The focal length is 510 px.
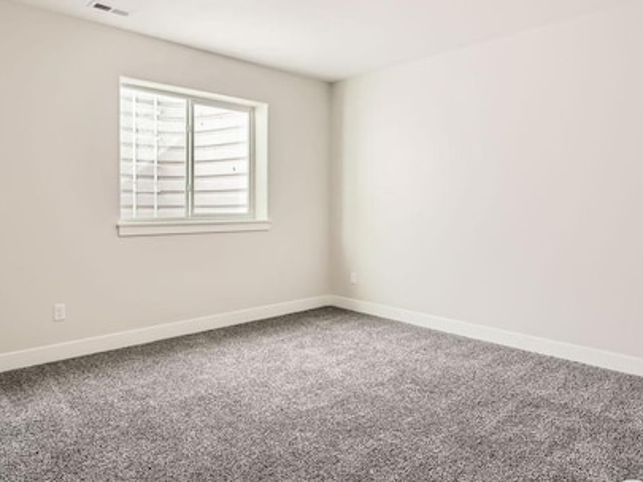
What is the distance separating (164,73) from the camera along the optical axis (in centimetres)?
400

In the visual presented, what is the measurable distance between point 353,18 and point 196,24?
1.13 meters

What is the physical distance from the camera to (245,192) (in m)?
4.86

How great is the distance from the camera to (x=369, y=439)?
2370 mm

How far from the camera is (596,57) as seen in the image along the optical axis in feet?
11.5

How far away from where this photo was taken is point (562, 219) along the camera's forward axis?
3.75m

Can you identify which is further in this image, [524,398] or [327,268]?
[327,268]

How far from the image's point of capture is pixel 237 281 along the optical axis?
460 cm

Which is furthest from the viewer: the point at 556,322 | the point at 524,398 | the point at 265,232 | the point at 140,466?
the point at 265,232

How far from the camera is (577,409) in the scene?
2808 mm

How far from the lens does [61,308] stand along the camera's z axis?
3467 millimetres

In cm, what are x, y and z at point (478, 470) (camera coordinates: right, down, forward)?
(62, 91, 212)

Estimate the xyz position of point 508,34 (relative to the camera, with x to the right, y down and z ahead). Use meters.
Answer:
(1.40, -1.56, 3.90)

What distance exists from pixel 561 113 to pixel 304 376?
2.55 metres

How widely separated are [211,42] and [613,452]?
369 cm

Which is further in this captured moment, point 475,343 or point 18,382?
point 475,343

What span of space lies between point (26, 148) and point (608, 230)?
388 centimetres

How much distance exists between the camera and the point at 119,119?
3789mm

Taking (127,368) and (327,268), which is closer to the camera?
(127,368)

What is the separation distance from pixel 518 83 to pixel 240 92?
2.30 metres

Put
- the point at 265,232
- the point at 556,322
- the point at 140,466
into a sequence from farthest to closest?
the point at 265,232 > the point at 556,322 > the point at 140,466

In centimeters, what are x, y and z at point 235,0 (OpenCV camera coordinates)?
(-55, -154, 320)

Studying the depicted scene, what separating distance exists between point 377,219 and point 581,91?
79.8 inches
